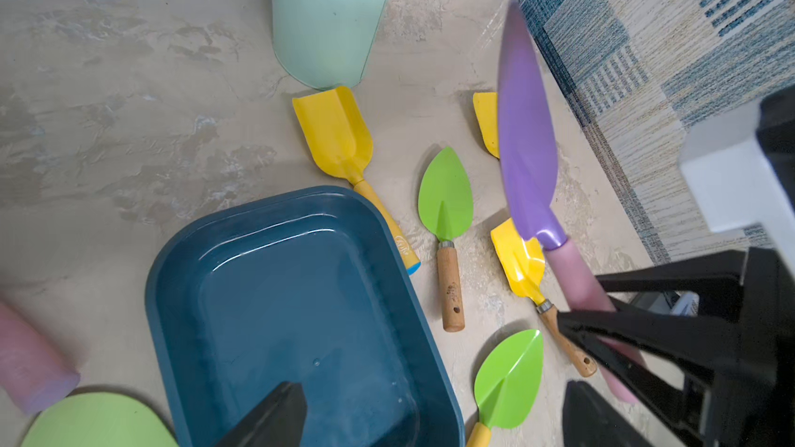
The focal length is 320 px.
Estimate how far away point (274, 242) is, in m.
0.284
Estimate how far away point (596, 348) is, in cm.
16.2
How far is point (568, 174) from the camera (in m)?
0.493
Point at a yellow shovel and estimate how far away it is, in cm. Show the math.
Position in the image: (521, 256)
Endpoints: (504, 221), (567, 355)
Size in the image = √((567 − 504)² + (355 − 221)²) = 148 px
True size ≈ 16.7 cm
Depth = focal length × true size ÷ size in the image = 320 × 16.7 ÷ 148 = 36.1 cm
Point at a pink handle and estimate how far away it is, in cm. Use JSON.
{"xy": [583, 291], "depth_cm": 16.0}
